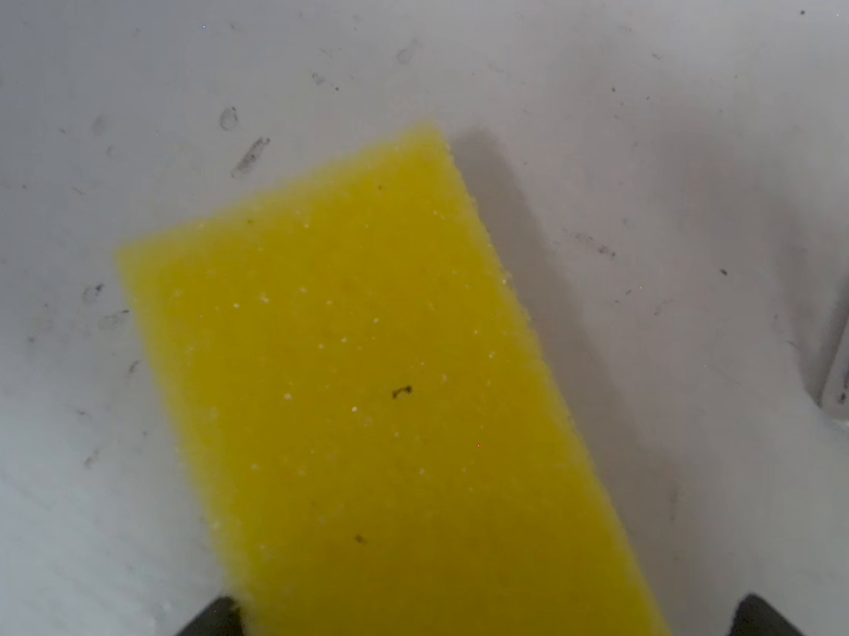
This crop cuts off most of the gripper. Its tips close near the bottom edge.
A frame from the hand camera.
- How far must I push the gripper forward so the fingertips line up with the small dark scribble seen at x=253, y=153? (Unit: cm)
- 6.8 cm
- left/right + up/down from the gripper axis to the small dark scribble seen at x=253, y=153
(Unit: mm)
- 54 mm to the left, 66 mm up
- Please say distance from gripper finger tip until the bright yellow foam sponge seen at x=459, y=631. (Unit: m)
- 0.004 m
